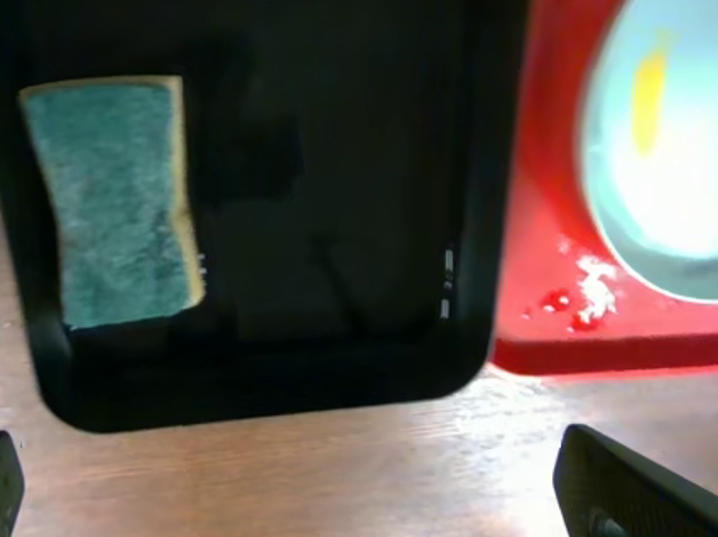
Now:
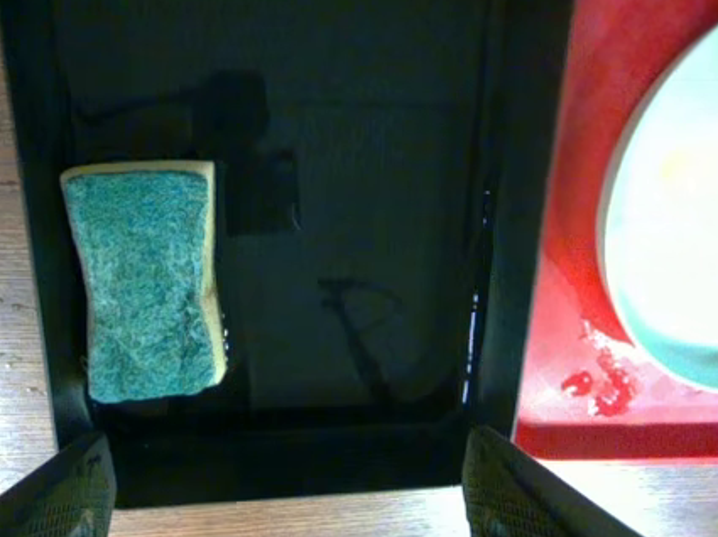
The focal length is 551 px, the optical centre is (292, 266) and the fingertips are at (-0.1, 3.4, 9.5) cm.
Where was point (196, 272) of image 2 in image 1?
[167, 190]
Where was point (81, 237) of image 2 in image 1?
[45, 155]
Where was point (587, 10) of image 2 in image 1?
out of view
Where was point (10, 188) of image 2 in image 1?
out of view
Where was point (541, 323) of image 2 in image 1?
[517, 242]
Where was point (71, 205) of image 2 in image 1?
[32, 121]
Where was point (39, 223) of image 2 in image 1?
[0, 140]
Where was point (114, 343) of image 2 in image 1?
[86, 266]
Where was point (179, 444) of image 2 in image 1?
[162, 373]
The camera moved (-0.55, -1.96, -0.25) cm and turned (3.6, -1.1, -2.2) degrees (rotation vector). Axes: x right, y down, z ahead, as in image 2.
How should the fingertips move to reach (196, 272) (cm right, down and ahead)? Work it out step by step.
Same point in image 1: (167, 190)
Lens distortion: small
With the camera's turn undone = (167, 190) rotated by (-3.6, 1.1, 2.2) degrees = (181, 221)
Parallax in y = 221 - 272 = -51 px
Pixels from centre = 221 - 266 = -45 px
Depth = (focal length × move down - pixels from centre × move ahead) / parallax = (551 × (-1.96) - (-45) × (-0.25)) / (-51) = (-1079.96 - 11.25) / (-51) = -1091.21 / (-51) = 21.4 cm
Right of the camera = (x - centre x) × depth / focal length = (196 - 292) × 21.4 / 551 = -3.7 cm
Down from the camera = (y - centre y) × depth / focal length = (272 - 266) × 21.4 / 551 = 0.2 cm
Offset = (right, down, depth) - fingertips = (-3.7, 0.2, 21.4) - (-0.1, 3.4, 9.5) = (-3.6, -3.2, 11.9) cm
If I closed now, would that point be between the fingertips? no
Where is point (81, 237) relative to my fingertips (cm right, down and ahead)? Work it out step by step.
Same point in image 1: (45, 155)
Lens distortion: small
With the camera's turn undone = (45, 155) rotated by (-3.6, 1.1, 2.2) degrees = (64, 182)
Parallax in y = 182 - 237 = -55 px
Pixels from centre = 182 - 266 = -84 px
Depth = (focal length × move down - pixels from centre × move ahead) / parallax = (551 × (-1.96) - (-84) × (-0.25)) / (-55) = (-1079.96 - 21) / (-55) = -1100.96 / (-55) = 20.0 cm
Right of the camera = (x - centre x) × depth / focal length = (81 - 292) × 20.0 / 551 = -7.7 cm
Down from the camera = (y - centre y) × depth / focal length = (237 - 266) × 20.0 / 551 = -1.1 cm
Offset = (right, down, depth) - fingertips = (-7.7, -1.1, 20.0) - (-0.1, 3.4, 9.5) = (-7.6, -4.5, 10.5) cm
If I closed now, would that point be between the fingertips? no
